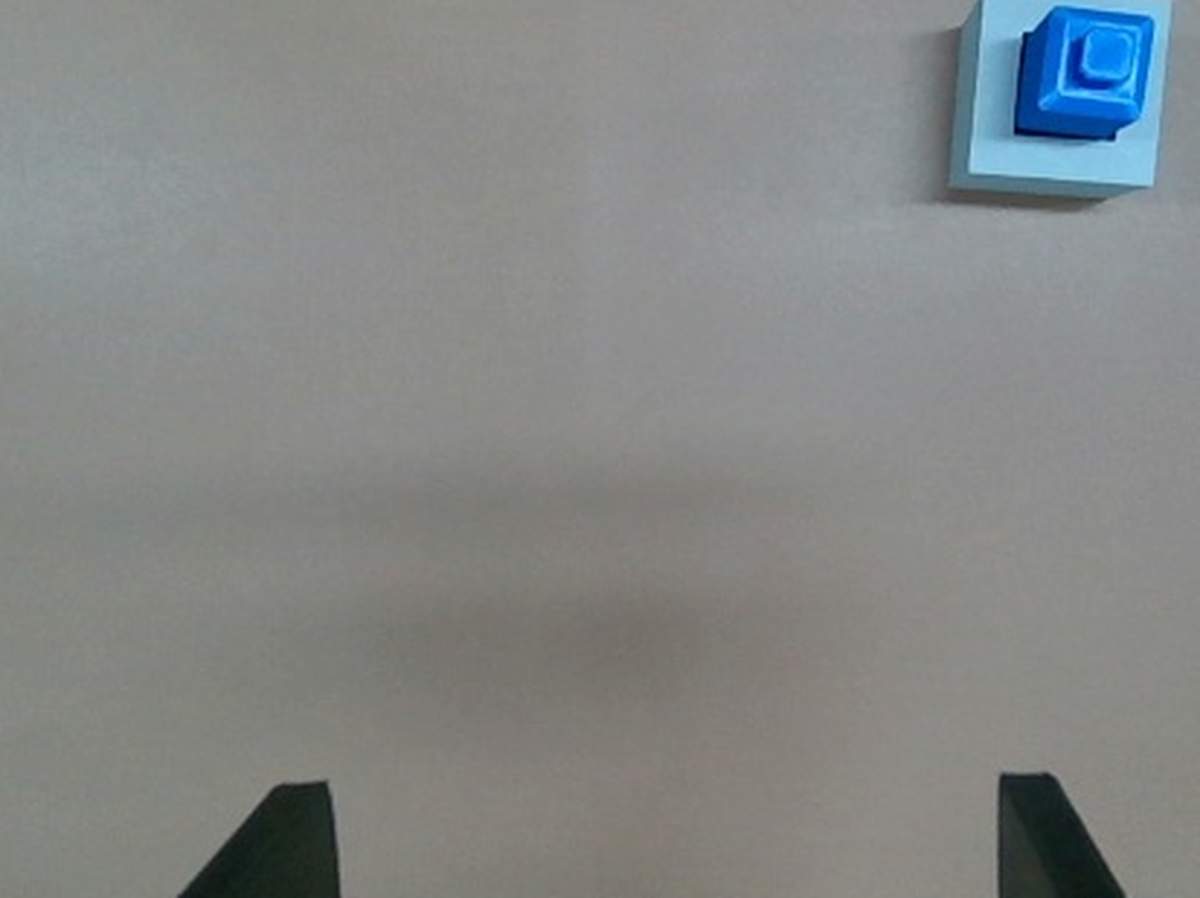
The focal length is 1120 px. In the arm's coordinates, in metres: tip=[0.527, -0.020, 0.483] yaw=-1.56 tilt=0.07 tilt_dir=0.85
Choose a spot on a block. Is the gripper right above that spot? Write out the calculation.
Block: at (1099, 85)
Spot straight below the gripper: (783, 411)
Error right in the picture ≈ 0.149 m
Error up in the picture ≈ 0.157 m
Picture right, in the arm's axes = (cos(yaw), sin(yaw)) = (cos(-1.56), sin(-1.56)) = (0.011, -1.000)
Picture up, in the arm's axes = (-sin(yaw), cos(yaw)) = (1.000, 0.011)
Move = error right × picture right + error up × picture up = 0.149 × (0.011, -1.000) + 0.157 × (1.000, 0.011) = (0.159, -0.147) m
Goal = tip + move = (0.527, -0.020) + (0.159, -0.147) = (0.686, -0.167) m
Distance to move = √(0.159² + (-0.147)²) = 0.217 m
Lined up (within 0.02 m)? 0.217 ≥ 0.02, so no
